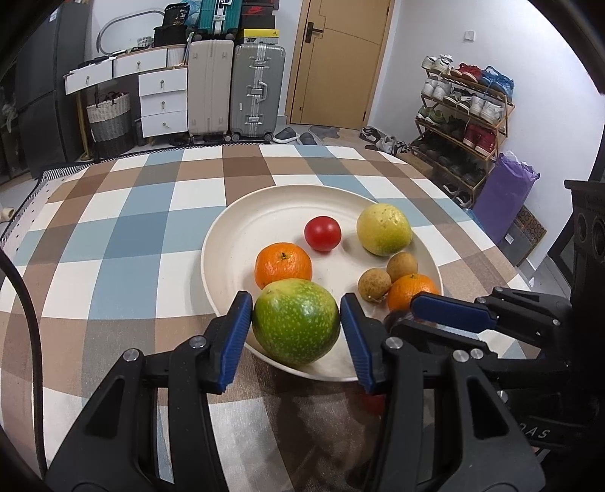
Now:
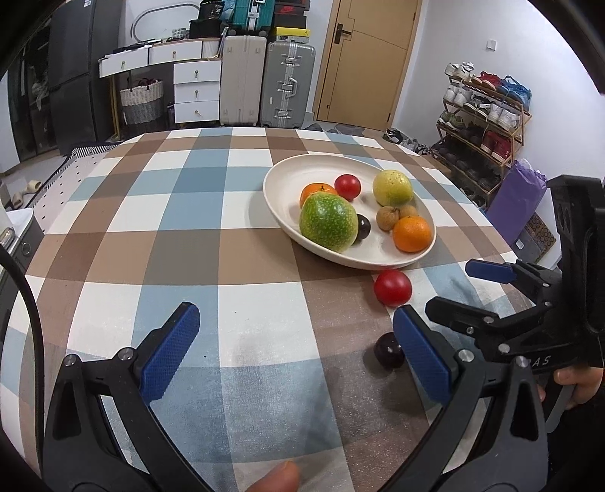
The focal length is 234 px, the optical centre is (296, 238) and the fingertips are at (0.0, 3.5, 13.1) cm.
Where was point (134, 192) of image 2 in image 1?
[67, 256]
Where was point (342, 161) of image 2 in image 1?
[316, 190]
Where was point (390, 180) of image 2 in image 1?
[382, 222]
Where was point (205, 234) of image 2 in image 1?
[138, 327]
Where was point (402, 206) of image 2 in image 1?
[397, 254]
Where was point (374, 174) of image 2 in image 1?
[358, 206]
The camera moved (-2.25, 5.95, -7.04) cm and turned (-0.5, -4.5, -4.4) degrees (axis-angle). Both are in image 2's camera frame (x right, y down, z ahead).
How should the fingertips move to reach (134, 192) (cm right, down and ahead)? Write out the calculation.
In image 1: (67, 256)
Lens distortion: too large to triangulate
Estimated depth ~ 24.7 cm
Right of the camera ~ -21.0 cm
Down from the camera ~ -5.9 cm
From the fingertips = (right, down, depth) - fingertips = (-21.0, -5.9, 24.7) - (0.0, 3.5, 13.1) = (-21.0, -9.4, 11.6) cm
Between the fingers? no
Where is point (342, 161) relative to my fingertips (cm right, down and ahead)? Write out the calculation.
In image 1: (316, 190)
Lens distortion: too large to triangulate
Estimated depth ~ 32.0 cm
Right of the camera ~ 6.7 cm
Down from the camera ~ -11.1 cm
From the fingertips = (right, down, depth) - fingertips = (6.7, -11.1, 32.0) - (0.0, 3.5, 13.1) = (6.7, -14.6, 18.9) cm
Between the fingers? no
